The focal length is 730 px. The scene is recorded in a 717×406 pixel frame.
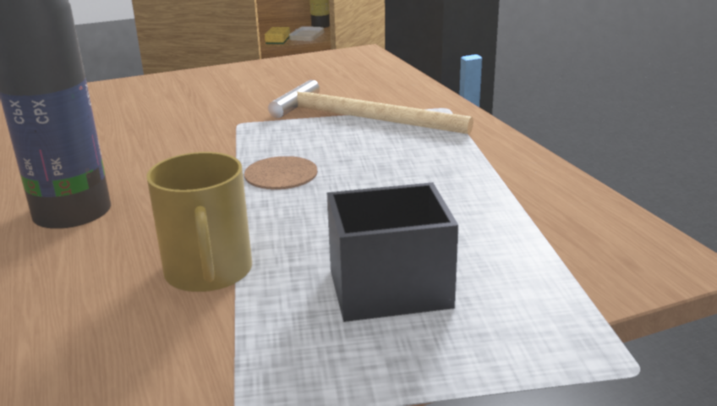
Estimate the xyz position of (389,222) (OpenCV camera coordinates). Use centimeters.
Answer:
(3.0, 1.9, 70.3)

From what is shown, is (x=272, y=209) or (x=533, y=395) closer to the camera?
(x=272, y=209)

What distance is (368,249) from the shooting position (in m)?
0.618

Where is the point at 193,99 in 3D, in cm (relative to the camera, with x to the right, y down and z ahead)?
(-26.8, -16.8, 119.0)

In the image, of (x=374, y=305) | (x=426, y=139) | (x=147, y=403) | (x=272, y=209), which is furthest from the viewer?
(x=426, y=139)

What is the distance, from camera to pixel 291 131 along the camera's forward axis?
1052 millimetres

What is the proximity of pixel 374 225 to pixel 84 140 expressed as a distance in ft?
1.104

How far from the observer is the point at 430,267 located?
0.637 metres

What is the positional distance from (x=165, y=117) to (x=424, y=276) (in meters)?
0.623

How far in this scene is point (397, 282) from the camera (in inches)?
25.13

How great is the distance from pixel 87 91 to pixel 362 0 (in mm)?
1312

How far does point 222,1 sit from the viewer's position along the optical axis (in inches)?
76.31

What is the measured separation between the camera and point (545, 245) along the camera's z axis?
0.755 m

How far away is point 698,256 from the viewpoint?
0.732 m

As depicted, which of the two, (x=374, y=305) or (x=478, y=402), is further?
(x=478, y=402)

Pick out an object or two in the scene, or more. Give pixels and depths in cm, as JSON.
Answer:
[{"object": "hammer", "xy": [367, 110], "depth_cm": 107.3}, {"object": "bin", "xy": [392, 255], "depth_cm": 62.5}, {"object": "mug", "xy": [201, 216], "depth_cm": 63.8}, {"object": "coaster", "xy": [281, 172], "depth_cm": 91.9}]

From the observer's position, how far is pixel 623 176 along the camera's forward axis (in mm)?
2652

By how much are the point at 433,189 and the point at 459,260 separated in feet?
0.303
